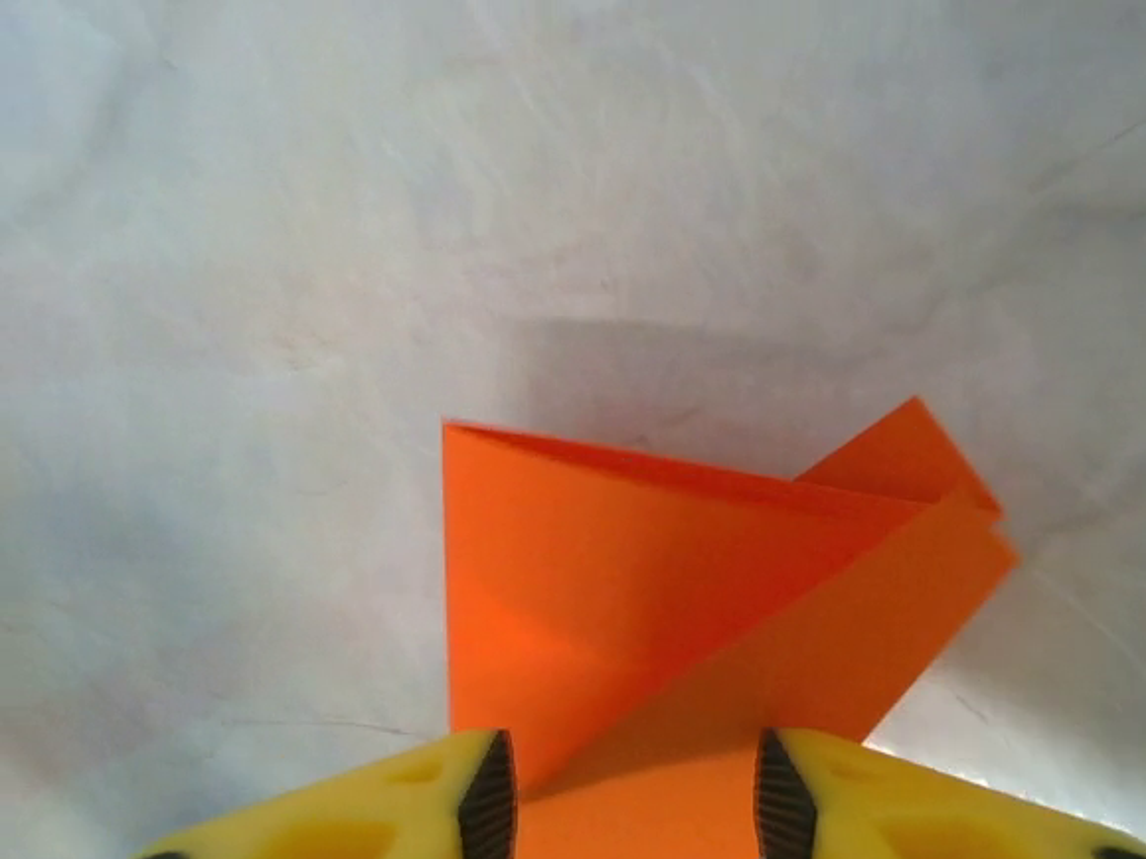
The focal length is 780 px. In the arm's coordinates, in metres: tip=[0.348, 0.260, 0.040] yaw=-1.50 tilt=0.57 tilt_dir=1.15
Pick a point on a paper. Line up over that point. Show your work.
Paper: pixel (653, 611)
Where the gripper would land: (685, 718)
Offset right in the image: about -0.009 m
Offset up in the image: about 0.011 m
Image right, in the arm's axes = (cos(yaw), sin(yaw)) = (cos(-1.50), sin(-1.50)) = (0.071, -0.997)
Image up, in the arm's axes = (-sin(yaw), cos(yaw)) = (0.997, 0.071)
Move = offset right * image right + offset up * image up = -0.009 * (0.071, -0.997) + 0.011 * (0.997, 0.071) = (0.010, 0.010) m
Target = tip + move = (0.348, 0.260) + (0.010, 0.010) = (0.358, 0.270) m
Distance to move = sqrt(0.010^2 + 0.010^2) = 0.014 m
Lined up before the move (within 0.02 m)? 0.014 < 0.02, so yes
